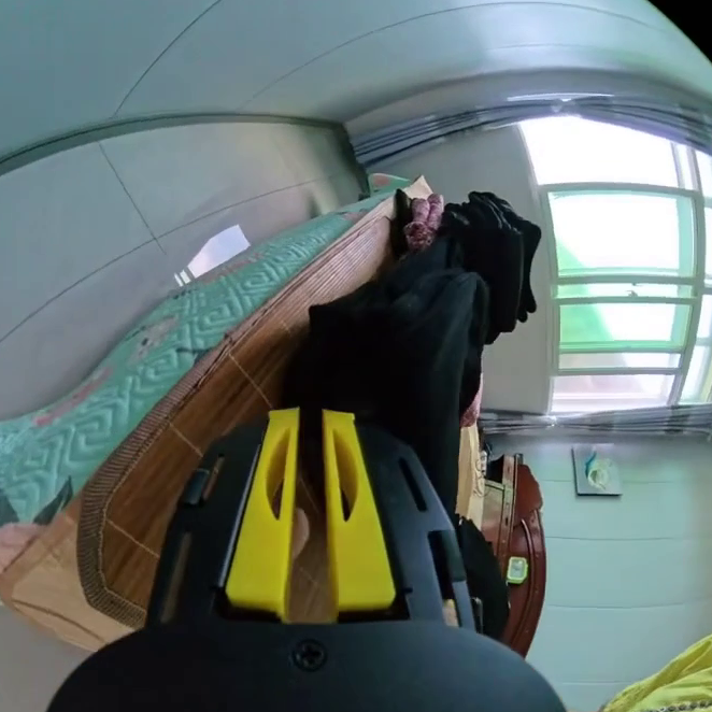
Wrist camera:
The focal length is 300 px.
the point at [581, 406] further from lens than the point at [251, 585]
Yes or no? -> Yes
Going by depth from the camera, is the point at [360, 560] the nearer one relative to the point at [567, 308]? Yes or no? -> Yes
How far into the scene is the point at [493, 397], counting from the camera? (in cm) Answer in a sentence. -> By my estimate, the point at [493, 397] is 309.0 cm from the camera.
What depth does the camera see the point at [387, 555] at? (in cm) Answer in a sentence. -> Relative to the camera, the point at [387, 555] sits at a depth of 6.4 cm.
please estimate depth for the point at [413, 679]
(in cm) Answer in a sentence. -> Measured from the camera, the point at [413, 679] is 3.3 cm away.
